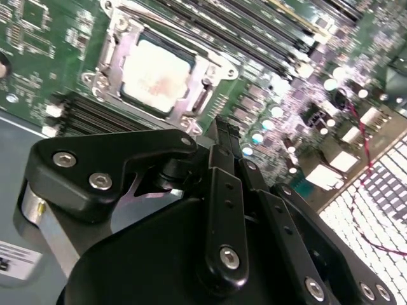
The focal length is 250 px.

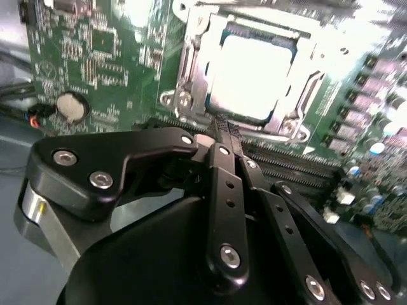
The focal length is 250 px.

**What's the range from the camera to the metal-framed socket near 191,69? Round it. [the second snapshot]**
approx. 6 inches

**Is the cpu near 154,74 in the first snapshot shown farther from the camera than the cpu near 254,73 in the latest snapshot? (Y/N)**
Y

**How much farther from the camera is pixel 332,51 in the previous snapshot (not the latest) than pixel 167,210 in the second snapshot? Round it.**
4 inches

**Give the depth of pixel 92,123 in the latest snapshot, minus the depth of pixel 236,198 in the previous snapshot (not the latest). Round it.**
4 inches

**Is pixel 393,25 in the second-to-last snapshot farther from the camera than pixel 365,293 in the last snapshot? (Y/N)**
Y

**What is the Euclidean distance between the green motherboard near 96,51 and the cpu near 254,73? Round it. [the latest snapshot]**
approx. 4 inches

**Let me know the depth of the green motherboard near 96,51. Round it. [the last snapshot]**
approx. 6 inches

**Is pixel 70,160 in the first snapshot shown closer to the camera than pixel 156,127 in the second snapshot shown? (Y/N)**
Y

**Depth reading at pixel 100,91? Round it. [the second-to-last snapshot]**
approx. 8 inches

